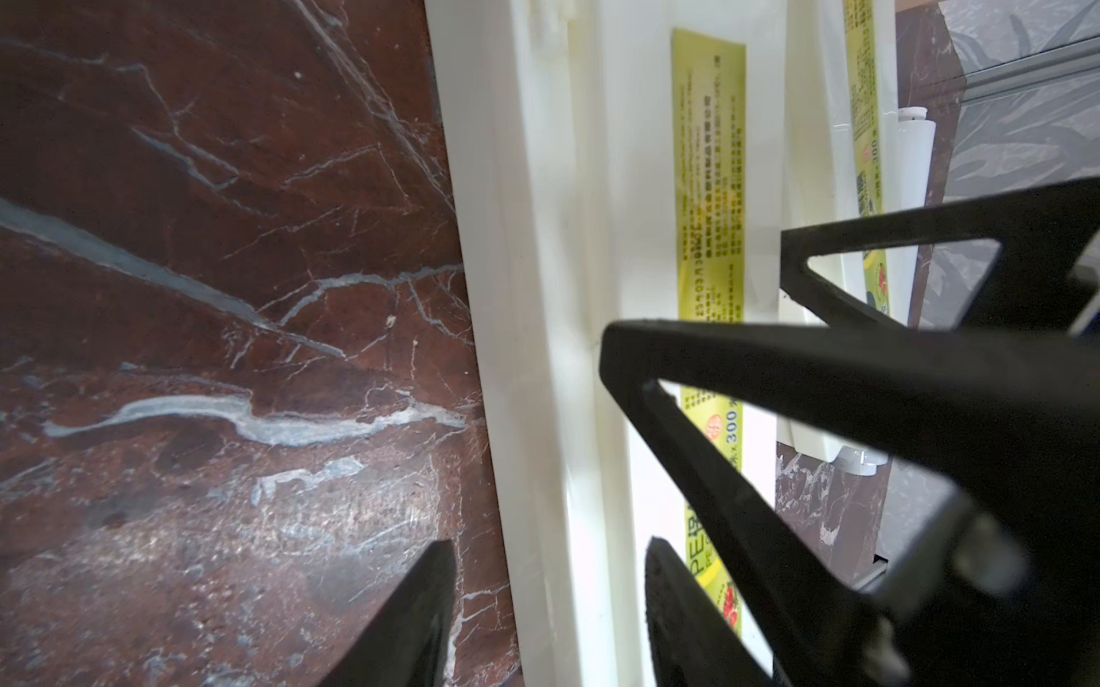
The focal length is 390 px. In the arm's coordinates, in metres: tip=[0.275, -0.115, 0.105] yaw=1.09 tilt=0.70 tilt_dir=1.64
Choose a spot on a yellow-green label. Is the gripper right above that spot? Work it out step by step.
Yellow-green label: at (708, 60)
Going straight down, the gripper lands at: (424, 439)
Offset right in the picture: about 0.049 m
Offset up in the picture: about 0.119 m
Picture right, in the arm's axes = (cos(yaw), sin(yaw)) = (cos(1.09), sin(1.09)) = (0.462, 0.887)
Picture up, in the arm's axes = (-sin(yaw), cos(yaw)) = (-0.887, 0.462)
Move = offset right * picture right + offset up * picture up = 0.049 * (0.462, 0.887) + 0.119 * (-0.887, 0.462) = (-0.083, 0.098) m
New position = tip + move = (0.275, -0.115) + (-0.083, 0.098) = (0.192, -0.017) m
Length of the move = sqrt((-0.083)^2 + 0.098^2) = 0.128 m
Lined up (within 0.02 m)? 0.128 >= 0.02, so no
